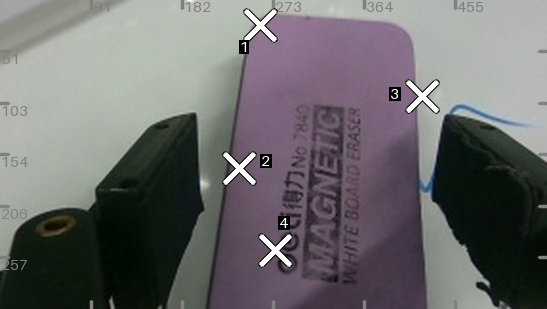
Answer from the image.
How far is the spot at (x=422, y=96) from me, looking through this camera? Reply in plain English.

The depth of the spot at (x=422, y=96) is 15.0 cm.

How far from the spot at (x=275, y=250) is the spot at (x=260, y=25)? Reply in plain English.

Straight-line distance, the spot at (x=260, y=25) to the spot at (x=275, y=250): 6.3 cm.

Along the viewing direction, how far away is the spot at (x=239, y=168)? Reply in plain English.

The distance between the lens and the spot at (x=239, y=168) is 9.5 cm.

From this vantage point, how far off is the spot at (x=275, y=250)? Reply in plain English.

The distance between the lens and the spot at (x=275, y=250) is 8.8 cm.

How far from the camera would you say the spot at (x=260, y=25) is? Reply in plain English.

Measured from the camera, the spot at (x=260, y=25) is 11.5 cm away.

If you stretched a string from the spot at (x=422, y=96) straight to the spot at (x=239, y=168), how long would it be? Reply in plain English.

The segment joining the spot at (x=422, y=96) and the spot at (x=239, y=168) has a length of 8.6 cm.

